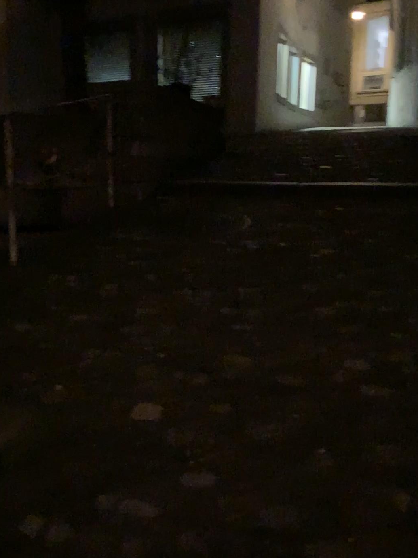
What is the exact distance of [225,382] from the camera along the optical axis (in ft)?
7.47

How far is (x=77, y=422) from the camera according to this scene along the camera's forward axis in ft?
6.74

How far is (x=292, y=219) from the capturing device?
420 centimetres

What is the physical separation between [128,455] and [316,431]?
23.1 inches

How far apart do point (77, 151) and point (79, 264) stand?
5.86 ft

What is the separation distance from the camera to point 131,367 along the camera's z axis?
237 centimetres

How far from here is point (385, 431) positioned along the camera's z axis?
6.64 feet

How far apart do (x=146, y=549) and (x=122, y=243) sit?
7.86 feet

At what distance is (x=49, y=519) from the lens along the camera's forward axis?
1.66m

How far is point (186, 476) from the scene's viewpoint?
5.96ft

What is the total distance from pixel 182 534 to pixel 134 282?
1681 mm

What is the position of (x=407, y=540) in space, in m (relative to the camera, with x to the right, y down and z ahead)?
(0.49, 0.65, 1.61)

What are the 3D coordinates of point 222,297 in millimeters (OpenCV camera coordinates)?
(61, 86, 2962)

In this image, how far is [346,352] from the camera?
2493 mm

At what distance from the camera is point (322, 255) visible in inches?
139

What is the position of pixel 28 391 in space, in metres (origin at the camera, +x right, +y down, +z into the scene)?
(-0.63, 0.39, 2.21)
